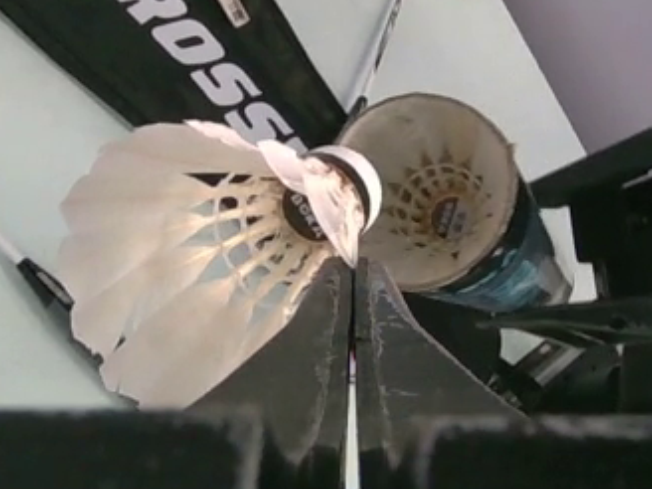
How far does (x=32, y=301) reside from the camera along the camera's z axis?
1.658ft

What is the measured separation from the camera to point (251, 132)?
634 mm

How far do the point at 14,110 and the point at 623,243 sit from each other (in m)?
0.410

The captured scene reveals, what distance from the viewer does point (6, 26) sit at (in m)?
0.553

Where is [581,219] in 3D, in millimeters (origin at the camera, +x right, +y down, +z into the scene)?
(162, -16, 484)

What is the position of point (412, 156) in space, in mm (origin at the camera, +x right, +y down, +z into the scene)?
(32, -33, 283)

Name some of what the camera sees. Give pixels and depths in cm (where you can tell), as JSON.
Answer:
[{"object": "white feather shuttlecock", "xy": [187, 255]}, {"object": "black tube", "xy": [442, 191], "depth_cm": 28.7}]

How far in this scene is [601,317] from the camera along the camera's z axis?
0.427 metres

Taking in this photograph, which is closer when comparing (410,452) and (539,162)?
(410,452)

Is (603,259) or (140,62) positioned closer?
(603,259)

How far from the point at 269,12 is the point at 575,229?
34.9 centimetres

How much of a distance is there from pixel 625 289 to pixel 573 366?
1.032ft

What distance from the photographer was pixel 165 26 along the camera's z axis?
0.618 m

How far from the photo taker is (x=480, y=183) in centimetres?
27.8

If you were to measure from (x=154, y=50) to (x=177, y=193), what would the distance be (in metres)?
0.464

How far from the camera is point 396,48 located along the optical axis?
778 millimetres

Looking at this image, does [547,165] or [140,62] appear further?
[547,165]

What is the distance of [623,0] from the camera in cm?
85.9
